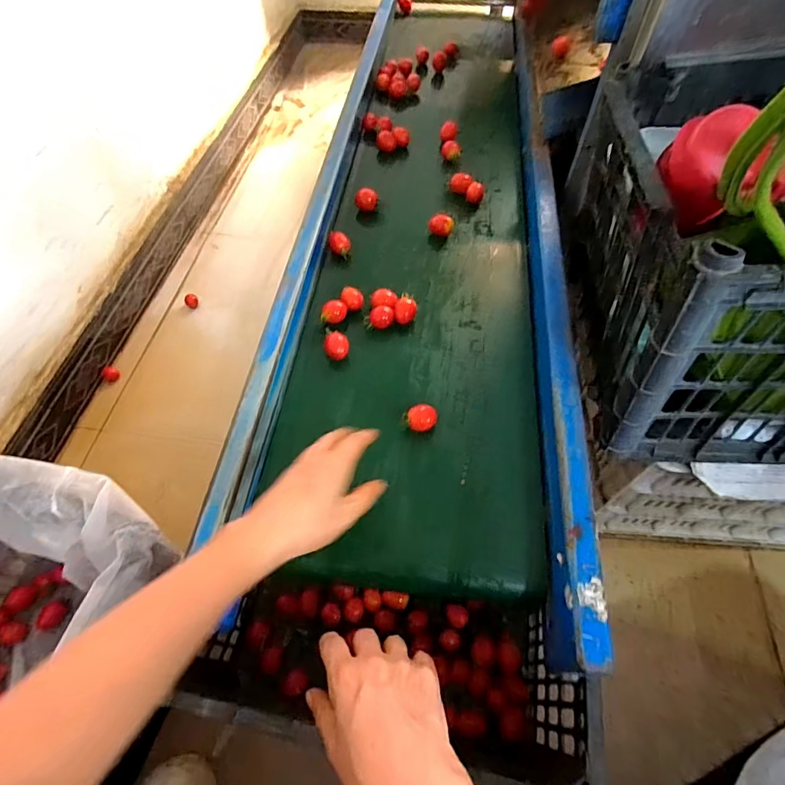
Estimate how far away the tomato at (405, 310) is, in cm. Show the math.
Edges: (404, 295), (404, 326)
Actual size ≈ 4.2 cm
Size in the image = 326 - 295 = 31 px
Focal length ≈ 450 px
Depth = focal length * actual size / size in the image = 450 * 4.2 / 31 = 61.0 cm
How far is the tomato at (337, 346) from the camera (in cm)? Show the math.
Edges: (336, 330), (336, 362)
Actual size ≈ 4.2 cm
Size in the image = 362 - 330 = 32 px
Depth = focal length * actual size / size in the image = 450 * 4.2 / 32 = 59.1 cm
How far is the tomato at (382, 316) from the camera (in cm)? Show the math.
Edges: (368, 317), (394, 317)
Actual size ≈ 3.4 cm
Size in the image = 394 - 368 = 26 px
Depth = focal length * actual size / size in the image = 450 * 3.4 / 26 = 58.8 cm
